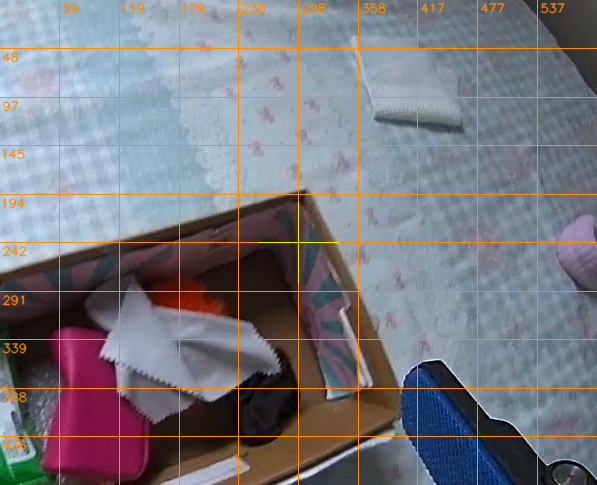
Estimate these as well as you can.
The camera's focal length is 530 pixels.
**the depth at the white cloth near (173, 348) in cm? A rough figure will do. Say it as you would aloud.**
thirty-four centimetres

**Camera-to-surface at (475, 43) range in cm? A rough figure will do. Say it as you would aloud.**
sixty centimetres

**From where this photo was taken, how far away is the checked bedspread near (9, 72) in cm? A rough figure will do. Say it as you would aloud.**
forty-three centimetres

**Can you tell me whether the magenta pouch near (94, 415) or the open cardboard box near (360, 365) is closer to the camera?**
the magenta pouch

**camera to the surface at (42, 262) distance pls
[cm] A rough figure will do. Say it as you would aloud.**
twenty-nine centimetres

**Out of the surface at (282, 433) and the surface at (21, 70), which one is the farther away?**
the surface at (21, 70)

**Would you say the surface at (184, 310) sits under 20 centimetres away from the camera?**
no

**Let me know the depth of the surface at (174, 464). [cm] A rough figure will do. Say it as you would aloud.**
thirty-five centimetres

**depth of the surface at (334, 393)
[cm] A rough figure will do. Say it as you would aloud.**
forty centimetres

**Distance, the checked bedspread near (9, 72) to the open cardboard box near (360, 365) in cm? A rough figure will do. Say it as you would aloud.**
forty centimetres

